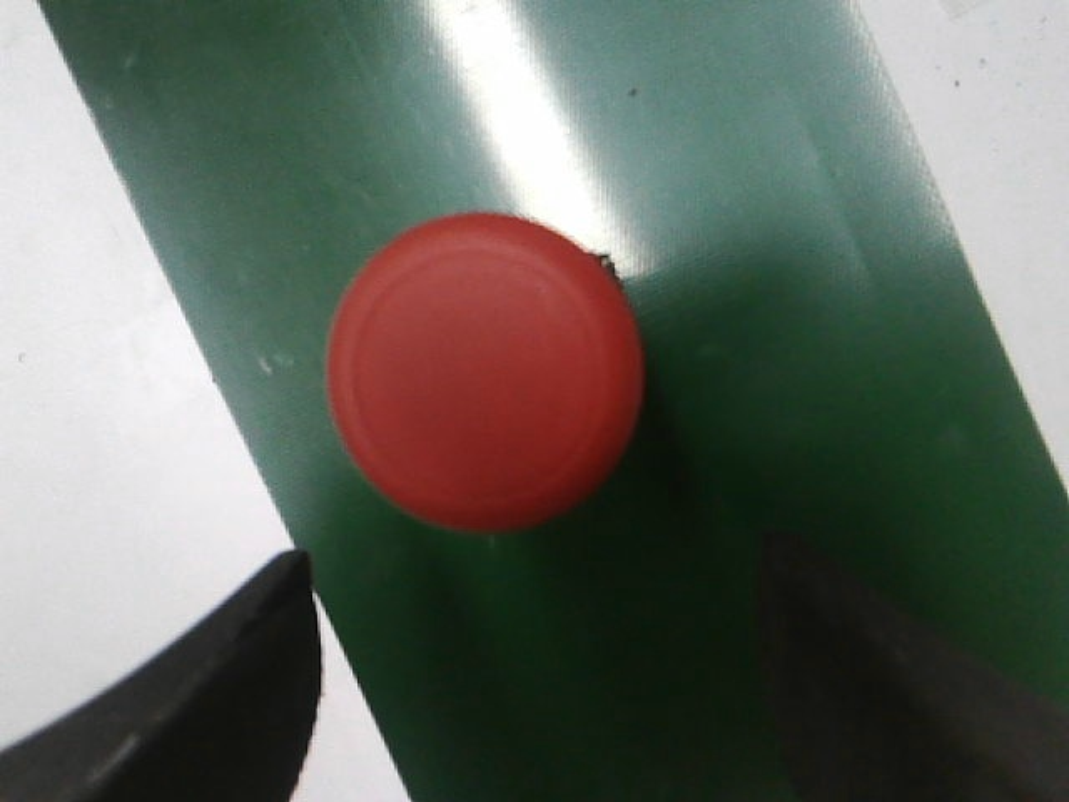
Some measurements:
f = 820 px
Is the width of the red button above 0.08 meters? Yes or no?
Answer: no
